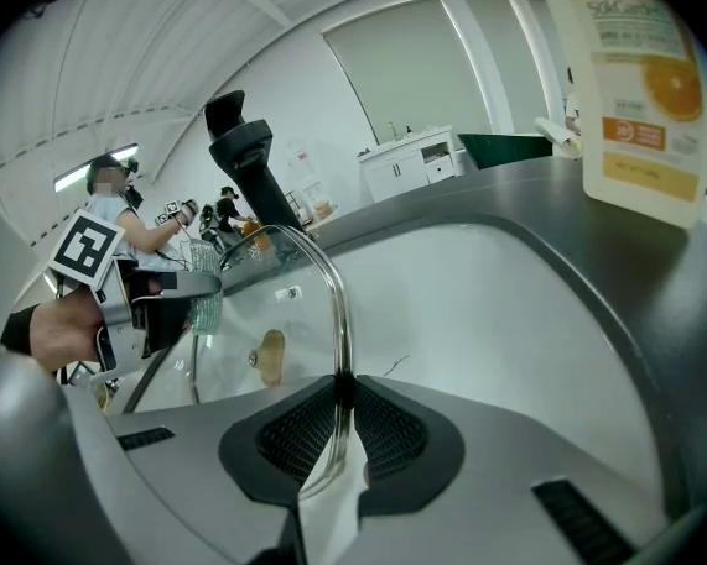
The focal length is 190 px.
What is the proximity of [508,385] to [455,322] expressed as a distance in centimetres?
7.6

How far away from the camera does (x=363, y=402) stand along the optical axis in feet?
0.308

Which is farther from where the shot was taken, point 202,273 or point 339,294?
point 202,273

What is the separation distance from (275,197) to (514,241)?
23.0 centimetres

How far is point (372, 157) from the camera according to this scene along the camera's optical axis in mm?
1699

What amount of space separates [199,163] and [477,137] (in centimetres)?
368.8

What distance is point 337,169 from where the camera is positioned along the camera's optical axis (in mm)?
2156

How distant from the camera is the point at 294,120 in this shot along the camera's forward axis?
5.944 feet

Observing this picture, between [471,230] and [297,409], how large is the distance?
0.165 m

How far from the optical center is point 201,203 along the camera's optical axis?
2450mm

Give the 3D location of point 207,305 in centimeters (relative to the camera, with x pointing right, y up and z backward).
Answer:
(-18.4, -3.0, -19.9)

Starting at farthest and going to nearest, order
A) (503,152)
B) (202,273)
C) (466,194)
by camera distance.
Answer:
(503,152) > (202,273) > (466,194)

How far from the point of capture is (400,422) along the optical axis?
6.4 centimetres

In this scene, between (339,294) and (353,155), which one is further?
(353,155)

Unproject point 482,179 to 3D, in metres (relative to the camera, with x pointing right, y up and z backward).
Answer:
(0.141, 0.112, -0.167)

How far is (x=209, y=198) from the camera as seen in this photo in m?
2.419

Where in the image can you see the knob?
[273, 357]

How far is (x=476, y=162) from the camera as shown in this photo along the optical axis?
5.282ft
